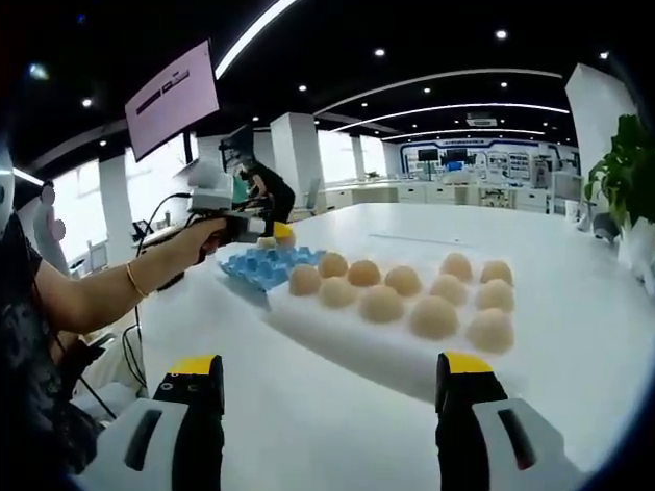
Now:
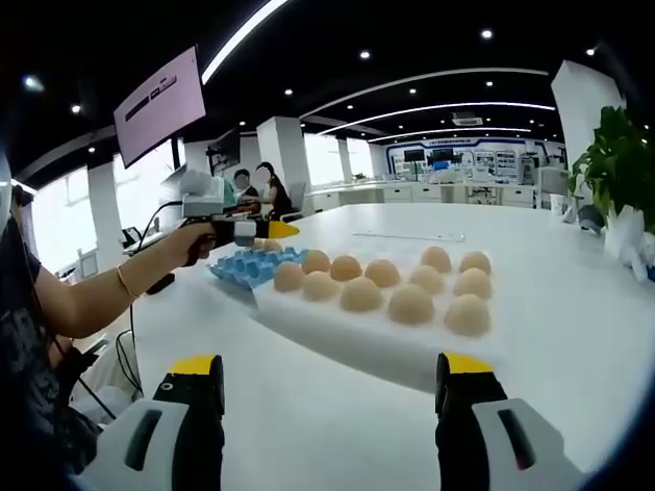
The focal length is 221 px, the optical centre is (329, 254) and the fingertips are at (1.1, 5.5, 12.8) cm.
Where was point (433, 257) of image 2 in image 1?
[454, 265]
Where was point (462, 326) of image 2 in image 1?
[486, 341]
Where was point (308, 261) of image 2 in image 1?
[325, 264]
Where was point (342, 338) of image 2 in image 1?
[359, 348]
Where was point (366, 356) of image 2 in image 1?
[384, 368]
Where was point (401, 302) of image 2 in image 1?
[424, 313]
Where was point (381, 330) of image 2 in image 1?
[402, 342]
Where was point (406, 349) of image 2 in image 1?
[428, 363]
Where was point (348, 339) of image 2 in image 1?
[366, 350]
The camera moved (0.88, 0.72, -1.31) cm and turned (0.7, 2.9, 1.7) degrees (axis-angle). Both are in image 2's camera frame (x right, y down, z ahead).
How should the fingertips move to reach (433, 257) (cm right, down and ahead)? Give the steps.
Match in image 1: (454, 265)
Lens distortion: too large to triangulate
Estimated depth ≈ 25.6 cm
Right of the camera ≈ 13.1 cm
Down from the camera ≈ 0.3 cm
Offset = (right, down, depth) - fingertips = (13.1, 0.3, 25.6) - (1.1, 5.5, 12.8) = (12.0, -5.2, 12.8) cm
Would the fingertips close on that exact spot? no
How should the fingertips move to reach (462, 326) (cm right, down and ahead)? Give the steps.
Match in image 1: (486, 341)
Lens distortion: too large to triangulate
Estimated depth ≈ 14.2 cm
Right of the camera ≈ 10.4 cm
Down from the camera ≈ 5.5 cm
Offset = (right, down, depth) - fingertips = (10.4, 5.5, 14.2) - (1.1, 5.5, 12.8) = (9.3, 0.0, 1.4) cm
Would the fingertips close on that exact spot? no
